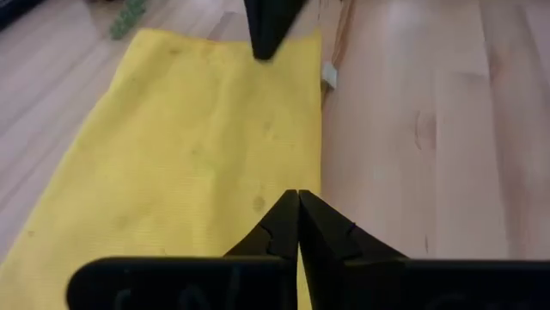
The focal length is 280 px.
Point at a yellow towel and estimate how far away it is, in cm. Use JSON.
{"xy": [198, 142], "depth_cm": 21.1}
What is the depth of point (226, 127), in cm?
21.8
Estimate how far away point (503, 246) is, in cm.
16.8
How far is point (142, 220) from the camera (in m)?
0.182
